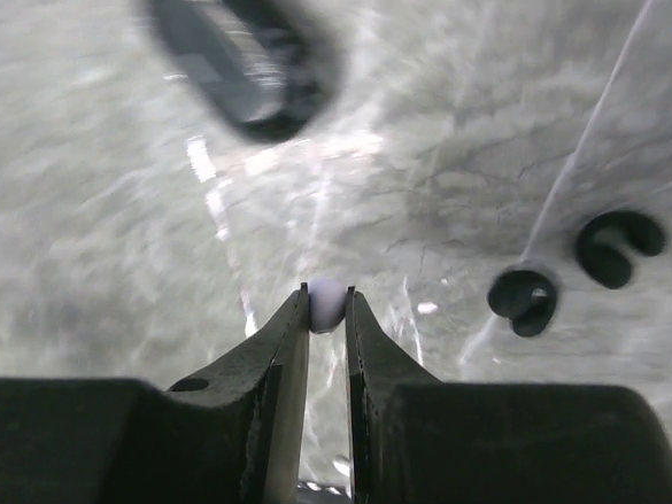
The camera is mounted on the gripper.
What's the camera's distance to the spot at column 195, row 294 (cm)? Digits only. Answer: 22.1
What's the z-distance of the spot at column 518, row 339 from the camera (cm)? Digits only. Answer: 18.2
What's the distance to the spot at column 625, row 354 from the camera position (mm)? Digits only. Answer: 172
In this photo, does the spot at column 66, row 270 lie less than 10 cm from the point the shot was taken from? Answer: No
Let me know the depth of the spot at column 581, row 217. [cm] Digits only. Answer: 15.1
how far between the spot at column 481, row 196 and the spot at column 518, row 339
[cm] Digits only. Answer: 6.5
